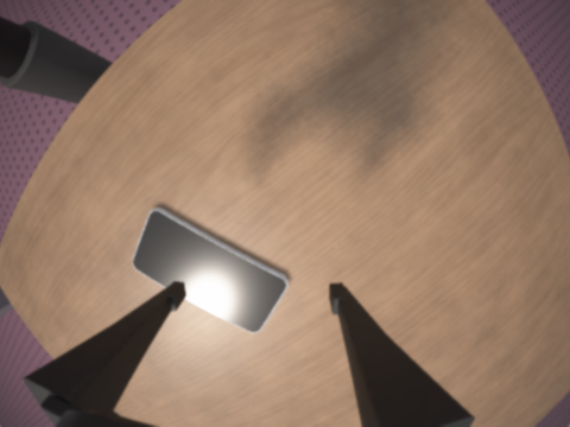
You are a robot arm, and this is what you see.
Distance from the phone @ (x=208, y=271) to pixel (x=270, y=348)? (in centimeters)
about 10.4 cm
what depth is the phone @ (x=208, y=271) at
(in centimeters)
about 23.4 cm
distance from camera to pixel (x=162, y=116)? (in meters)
about 0.219 m
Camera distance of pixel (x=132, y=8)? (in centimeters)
about 71.1 cm
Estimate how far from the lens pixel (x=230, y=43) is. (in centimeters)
about 20.8 cm
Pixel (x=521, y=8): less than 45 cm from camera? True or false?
false
